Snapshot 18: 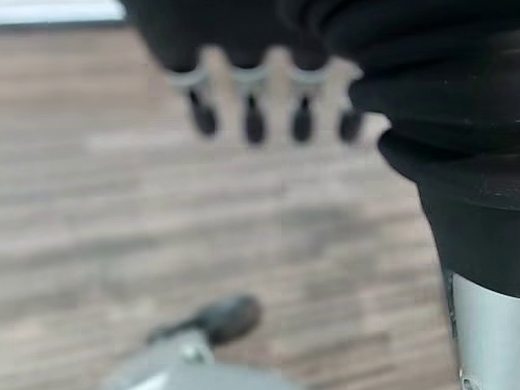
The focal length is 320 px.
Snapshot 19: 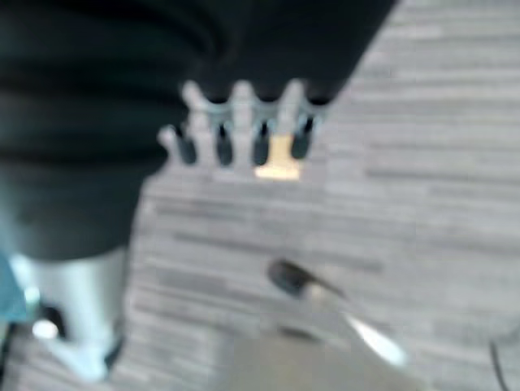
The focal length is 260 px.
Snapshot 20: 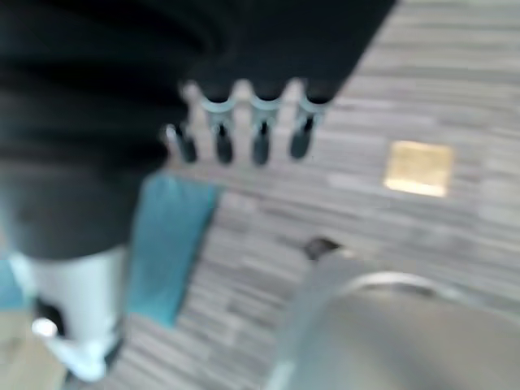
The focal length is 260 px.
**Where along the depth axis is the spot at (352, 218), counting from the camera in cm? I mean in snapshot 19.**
62.0 centimetres

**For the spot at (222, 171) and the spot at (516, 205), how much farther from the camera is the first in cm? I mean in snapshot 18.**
64.1 centimetres

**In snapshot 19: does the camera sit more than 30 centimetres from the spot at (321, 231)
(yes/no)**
yes

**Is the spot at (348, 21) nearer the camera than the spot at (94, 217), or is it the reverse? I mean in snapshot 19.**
the spot at (348, 21)

